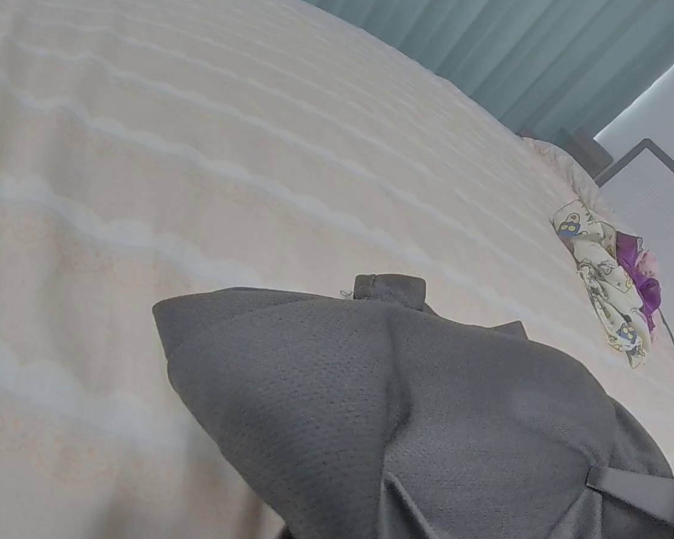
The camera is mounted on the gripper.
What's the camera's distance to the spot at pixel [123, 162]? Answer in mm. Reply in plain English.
Roughly 151 mm.

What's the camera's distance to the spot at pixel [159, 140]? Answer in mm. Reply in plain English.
Roughly 174 mm.

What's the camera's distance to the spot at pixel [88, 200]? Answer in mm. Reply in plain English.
Roughly 127 mm.

